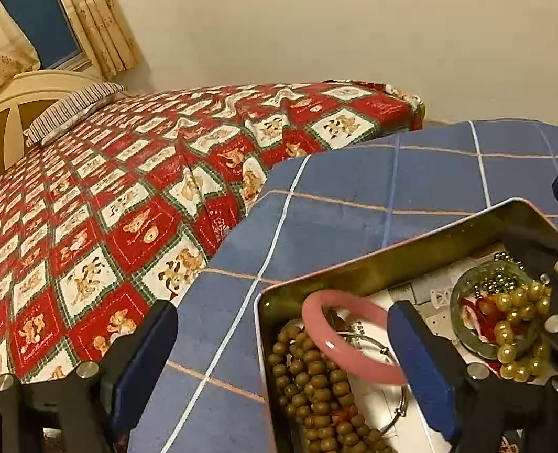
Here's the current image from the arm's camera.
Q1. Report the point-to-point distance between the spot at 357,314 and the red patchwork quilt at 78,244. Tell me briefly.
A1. 14.5 in

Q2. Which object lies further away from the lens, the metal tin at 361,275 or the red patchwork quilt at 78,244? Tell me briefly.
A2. It would be the red patchwork quilt.

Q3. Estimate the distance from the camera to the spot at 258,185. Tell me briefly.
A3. Roughly 14.4 in from the viewpoint.

